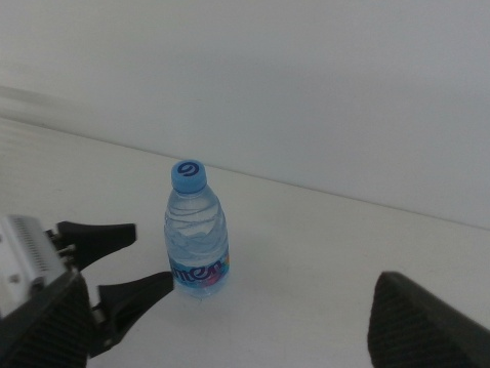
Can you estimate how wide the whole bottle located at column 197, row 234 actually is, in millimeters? 62 mm.
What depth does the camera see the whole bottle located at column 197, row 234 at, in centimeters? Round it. 44 cm.
